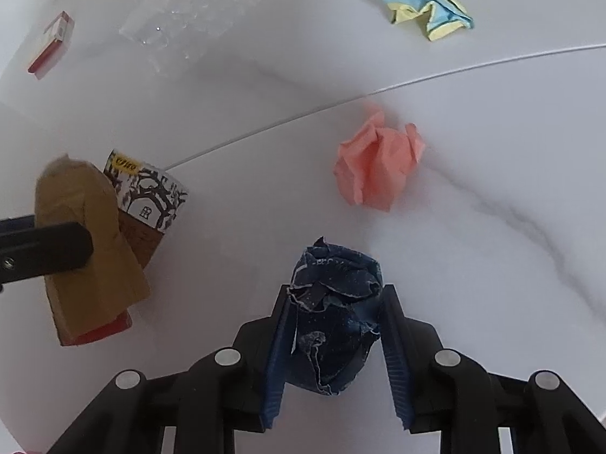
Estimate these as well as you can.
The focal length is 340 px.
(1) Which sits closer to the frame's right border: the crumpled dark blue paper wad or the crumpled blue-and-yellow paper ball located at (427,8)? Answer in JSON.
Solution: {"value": "the crumpled blue-and-yellow paper ball"}
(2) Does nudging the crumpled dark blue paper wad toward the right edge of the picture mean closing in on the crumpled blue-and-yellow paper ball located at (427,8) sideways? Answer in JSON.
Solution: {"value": "yes"}
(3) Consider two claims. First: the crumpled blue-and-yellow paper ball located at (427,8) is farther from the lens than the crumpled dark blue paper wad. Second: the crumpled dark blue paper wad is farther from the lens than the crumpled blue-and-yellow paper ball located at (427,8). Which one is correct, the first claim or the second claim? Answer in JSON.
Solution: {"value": "the first claim"}
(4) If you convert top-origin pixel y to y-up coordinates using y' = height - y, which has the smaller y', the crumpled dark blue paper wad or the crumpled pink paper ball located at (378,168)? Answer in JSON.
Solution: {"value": "the crumpled dark blue paper wad"}
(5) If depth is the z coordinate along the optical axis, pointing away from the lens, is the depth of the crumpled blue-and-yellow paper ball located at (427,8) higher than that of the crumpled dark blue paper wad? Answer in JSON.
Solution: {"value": "yes"}
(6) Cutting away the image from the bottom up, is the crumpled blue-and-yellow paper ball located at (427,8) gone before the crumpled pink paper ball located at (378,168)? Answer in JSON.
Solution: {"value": "no"}
